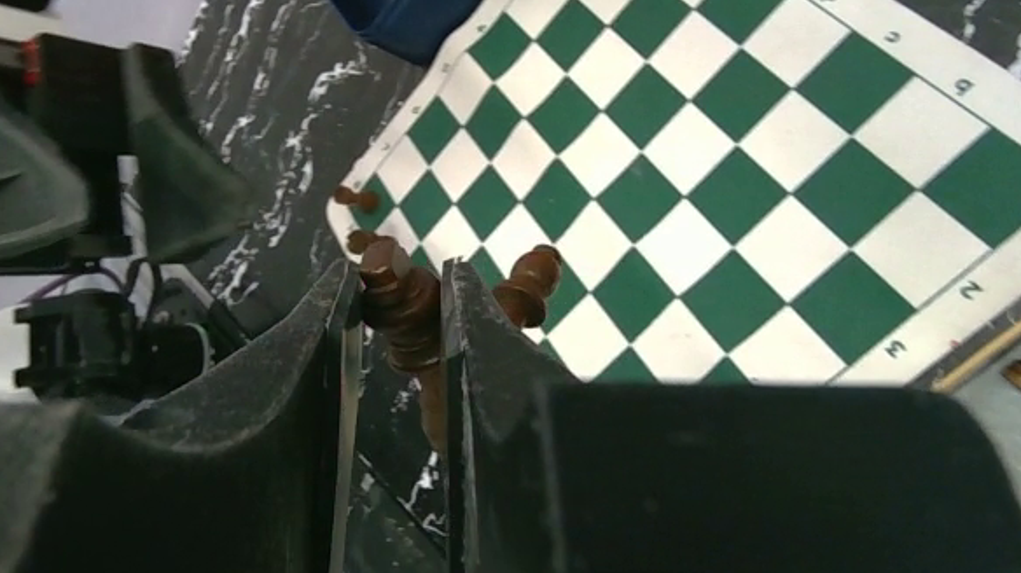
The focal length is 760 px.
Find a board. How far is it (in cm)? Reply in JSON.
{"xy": [808, 191], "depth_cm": 35.1}
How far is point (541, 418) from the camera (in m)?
0.034
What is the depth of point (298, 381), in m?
0.084
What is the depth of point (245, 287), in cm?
63.1
